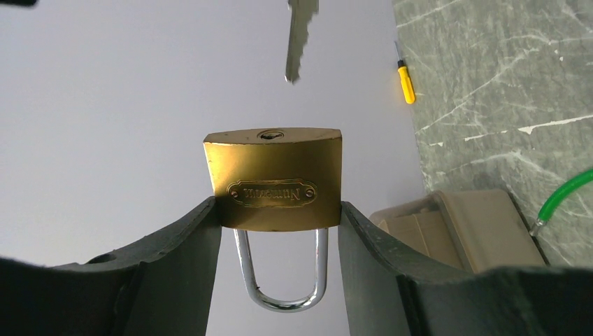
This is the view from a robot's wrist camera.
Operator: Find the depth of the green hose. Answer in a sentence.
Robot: Relative to the camera, the green hose sits at a depth of 36.0 centimeters.
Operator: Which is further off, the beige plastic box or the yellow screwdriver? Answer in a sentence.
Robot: Between the beige plastic box and the yellow screwdriver, the object deeper in the scene is the yellow screwdriver.
